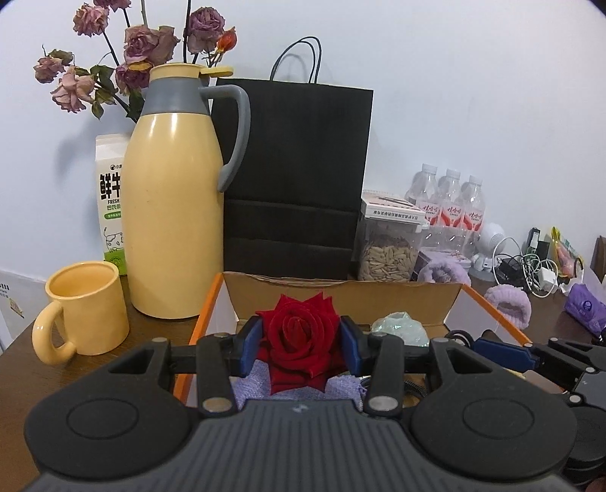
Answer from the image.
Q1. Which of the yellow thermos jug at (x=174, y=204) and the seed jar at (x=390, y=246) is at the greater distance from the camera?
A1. the seed jar

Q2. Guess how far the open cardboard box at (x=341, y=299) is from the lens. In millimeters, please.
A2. 343 mm

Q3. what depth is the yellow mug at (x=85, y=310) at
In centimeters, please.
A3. 22.1 cm

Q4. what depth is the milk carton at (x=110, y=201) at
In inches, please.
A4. 14.3 in

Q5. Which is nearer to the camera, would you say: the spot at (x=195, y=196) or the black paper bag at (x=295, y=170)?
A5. the spot at (x=195, y=196)

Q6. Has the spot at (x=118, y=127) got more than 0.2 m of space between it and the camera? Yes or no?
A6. yes

